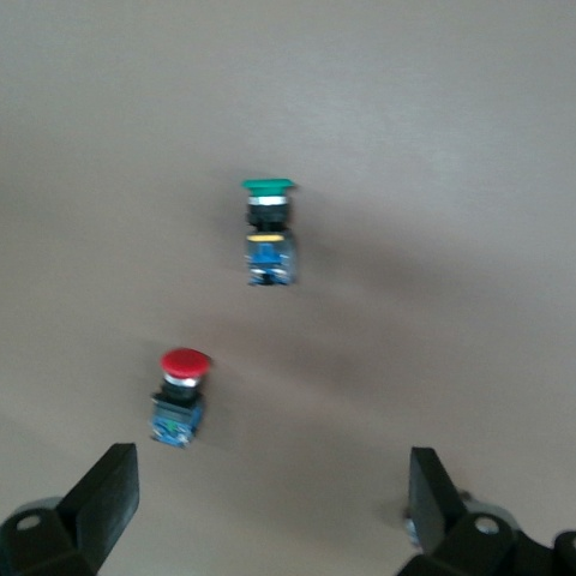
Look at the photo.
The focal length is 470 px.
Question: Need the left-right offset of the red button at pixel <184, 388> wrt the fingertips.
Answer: Left by 3.5 inches

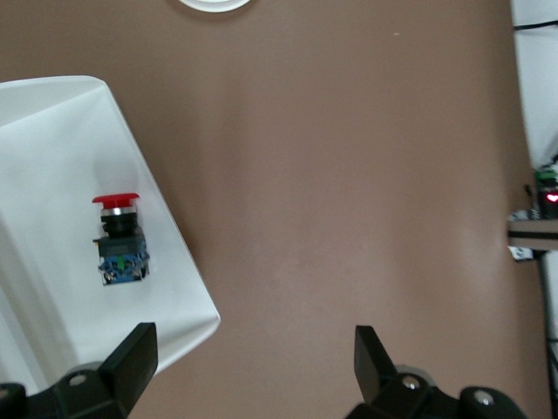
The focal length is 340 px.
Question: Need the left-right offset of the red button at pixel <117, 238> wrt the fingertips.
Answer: Left by 5.3 inches

